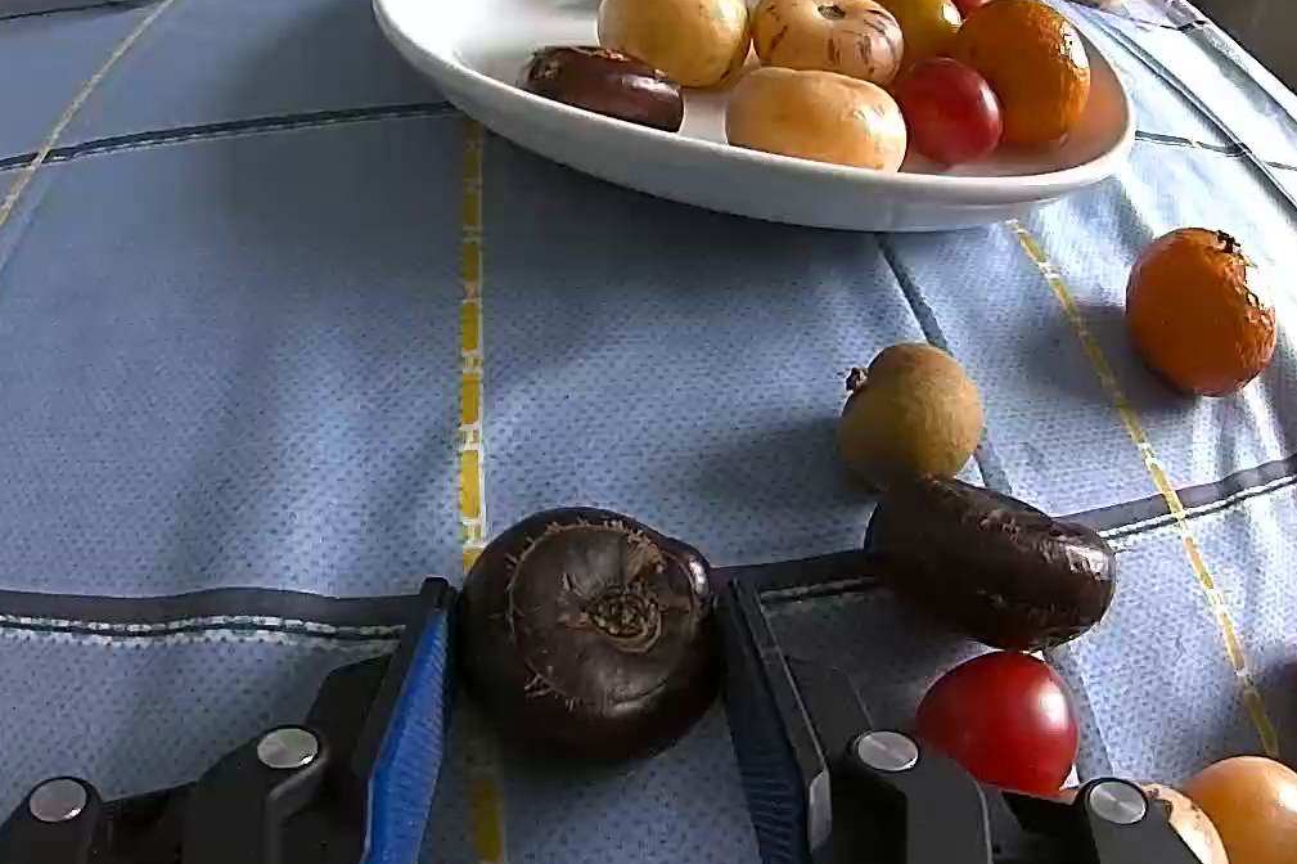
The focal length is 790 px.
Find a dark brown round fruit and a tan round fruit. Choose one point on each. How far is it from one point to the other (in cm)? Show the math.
Dark brown round fruit: at (588, 634), depth: about 10.5 cm
Tan round fruit: at (912, 415), depth: about 13.4 cm
Gap across the image: about 6.5 cm
Depth gap = 13.4 - 10.5 = 2.9 cm
Distance = sqrt(gap across the image^2 + depth gap^2) = sqrt(6.5^2 + 2.9^2) = 7.1 cm
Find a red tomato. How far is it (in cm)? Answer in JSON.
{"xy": [999, 721], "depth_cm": 9.7}
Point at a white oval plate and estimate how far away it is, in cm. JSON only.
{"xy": [459, 1], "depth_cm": 24.7}
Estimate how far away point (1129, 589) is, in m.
0.134
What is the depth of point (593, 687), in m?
0.102
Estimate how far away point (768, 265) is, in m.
0.188
